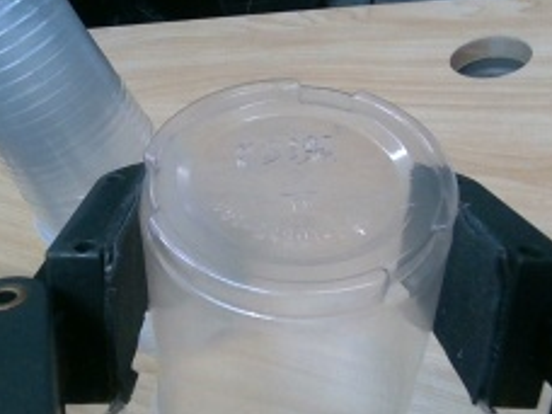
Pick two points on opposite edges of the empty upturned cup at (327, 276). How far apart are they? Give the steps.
Actual span ≈ 4.6 cm
Edge pixels: (148, 276), (441, 276)
Apparent span = 441 - 148 = 293 px
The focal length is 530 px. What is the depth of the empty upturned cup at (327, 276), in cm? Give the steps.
Distance = focal length × actual span / apparent span = 530 × 4.6 / 293 = 8.3 cm
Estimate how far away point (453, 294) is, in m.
0.086
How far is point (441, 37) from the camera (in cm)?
38.8
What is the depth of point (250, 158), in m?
0.091
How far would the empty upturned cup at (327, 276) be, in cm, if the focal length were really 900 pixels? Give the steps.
Distance = focal length × actual span / apparent span = 900 × 4.6 / 293 = 14.1 cm
